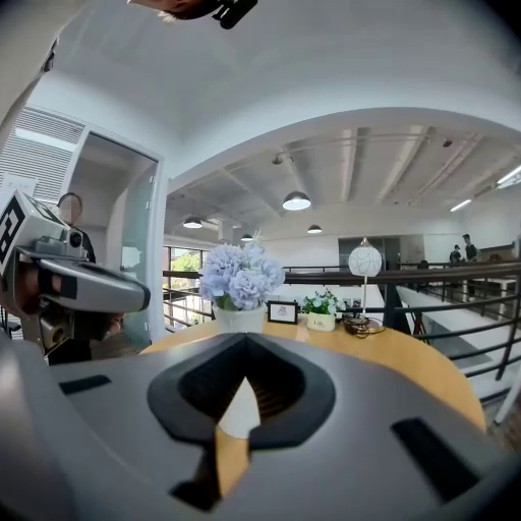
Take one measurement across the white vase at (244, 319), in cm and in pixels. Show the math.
Actual span ≈ 6.2 cm
Endpoints: (216, 321), (262, 318)
Span in the image = √((262 − 216)² + (321 − 318)²) = 46 px
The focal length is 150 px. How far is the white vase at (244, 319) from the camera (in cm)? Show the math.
Depth = focal length × actual span / span in the image = 150 × 6.2 / 46 = 20.2 cm
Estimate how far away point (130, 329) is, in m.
1.531
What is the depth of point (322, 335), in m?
0.546
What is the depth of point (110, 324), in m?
0.121
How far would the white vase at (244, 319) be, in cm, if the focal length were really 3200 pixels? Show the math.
Depth = focal length × actual span / span in the image = 3200 × 6.2 / 46 = 431.3 cm
